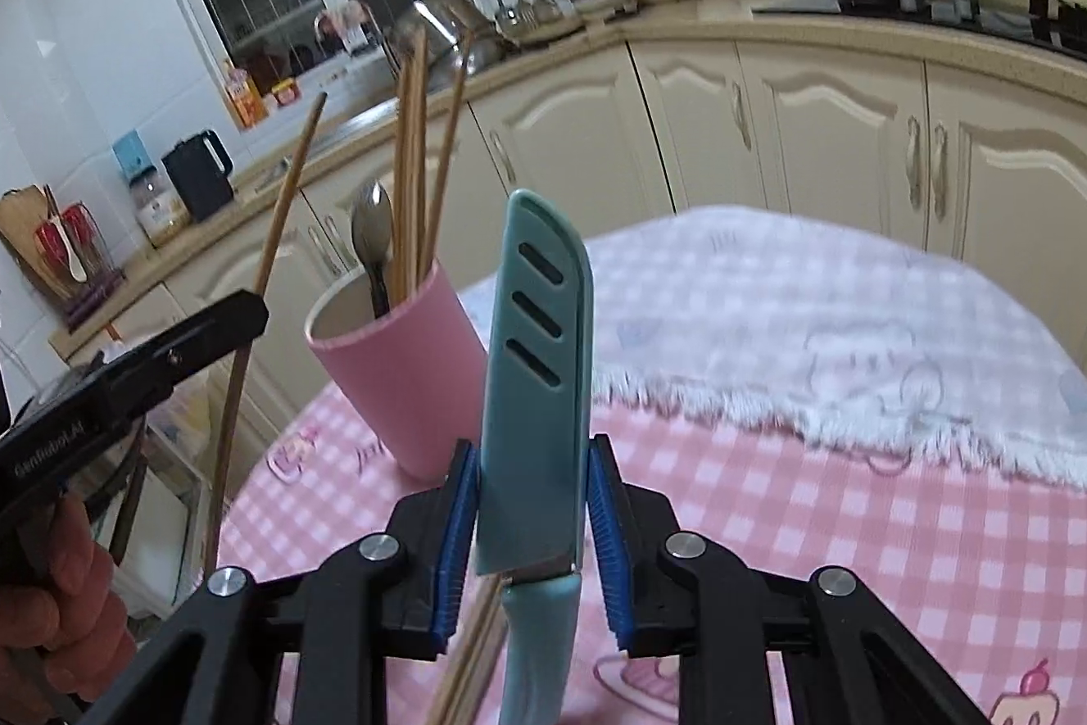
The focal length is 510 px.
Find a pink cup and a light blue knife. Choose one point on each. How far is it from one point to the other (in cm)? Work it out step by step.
Pink cup: pixel (412, 369), depth ≈ 23.5 cm
Light blue knife: pixel (539, 357), depth ≈ 10.4 cm
Gap in the image plane ≈ 6.0 cm
Depth gap = 23.5 − 10.4 = 13.1 cm
Total distance = √(gap in the image plane² + depth gap²) = √(6.0² + 13.1²) = 14.4 cm
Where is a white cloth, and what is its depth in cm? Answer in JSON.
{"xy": [744, 317], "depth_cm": 29.1}
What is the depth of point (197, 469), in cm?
99.3
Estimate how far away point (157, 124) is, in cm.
122.0
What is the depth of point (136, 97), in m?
1.142
